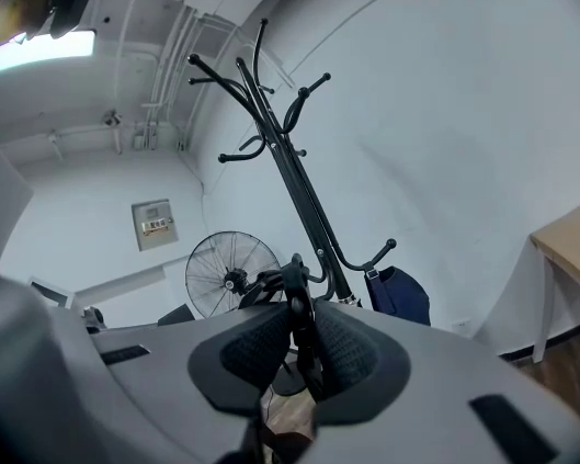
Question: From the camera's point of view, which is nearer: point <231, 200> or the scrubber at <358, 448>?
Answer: I can't see the scrubber here.

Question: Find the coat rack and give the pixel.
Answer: <293, 177>

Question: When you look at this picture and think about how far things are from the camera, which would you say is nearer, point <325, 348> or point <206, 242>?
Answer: I'd say point <325, 348>.

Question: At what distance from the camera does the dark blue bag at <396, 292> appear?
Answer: It's 28.5 centimeters away.

